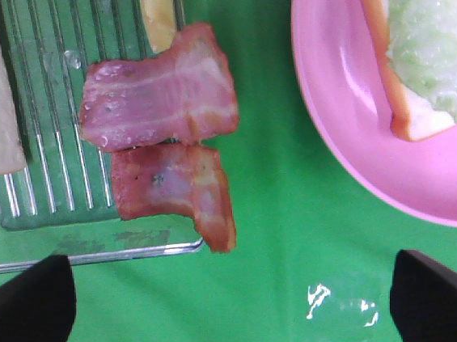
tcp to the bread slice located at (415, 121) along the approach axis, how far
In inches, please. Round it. Around 4 inches.
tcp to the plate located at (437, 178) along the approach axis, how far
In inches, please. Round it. Around 5 inches.
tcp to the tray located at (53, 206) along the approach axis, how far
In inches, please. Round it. Around 5 inches.
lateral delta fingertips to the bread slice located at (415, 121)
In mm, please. Right 98 millimeters.
